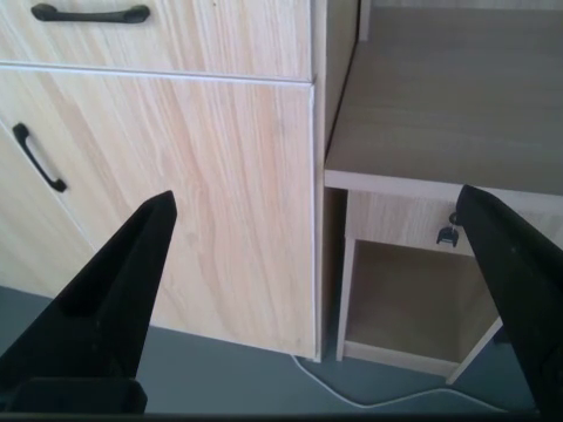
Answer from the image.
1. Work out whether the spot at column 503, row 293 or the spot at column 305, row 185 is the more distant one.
The spot at column 305, row 185
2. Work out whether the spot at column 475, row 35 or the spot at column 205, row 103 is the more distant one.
The spot at column 475, row 35
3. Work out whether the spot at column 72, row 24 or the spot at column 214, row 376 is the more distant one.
The spot at column 214, row 376
